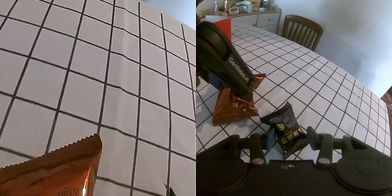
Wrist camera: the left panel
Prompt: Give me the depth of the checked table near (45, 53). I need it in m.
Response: 0.236 m

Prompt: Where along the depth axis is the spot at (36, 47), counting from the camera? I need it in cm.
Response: 23.6 cm

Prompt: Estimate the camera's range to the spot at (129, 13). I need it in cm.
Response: 33.1 cm

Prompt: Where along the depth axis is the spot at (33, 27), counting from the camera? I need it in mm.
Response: 249 mm

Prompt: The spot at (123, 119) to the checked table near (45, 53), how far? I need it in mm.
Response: 94 mm

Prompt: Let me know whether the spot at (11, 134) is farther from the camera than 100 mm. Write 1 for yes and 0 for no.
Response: 1

